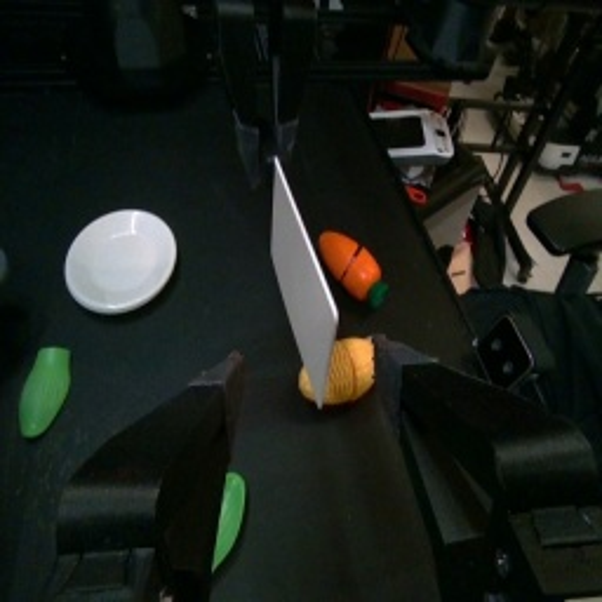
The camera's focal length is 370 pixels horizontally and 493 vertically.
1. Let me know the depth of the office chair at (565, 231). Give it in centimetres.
The camera is 64.0 centimetres from the office chair at (565, 231).
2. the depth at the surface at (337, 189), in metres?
Looks like 0.471 metres.
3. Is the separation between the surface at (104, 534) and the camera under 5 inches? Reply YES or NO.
YES.
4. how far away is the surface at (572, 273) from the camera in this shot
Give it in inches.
Close to 29.0 inches.
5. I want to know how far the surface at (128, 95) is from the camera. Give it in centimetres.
The surface at (128, 95) sits about 50.3 centimetres away.
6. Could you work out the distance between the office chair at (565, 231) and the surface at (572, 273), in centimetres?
Best guess: 13.8 centimetres.
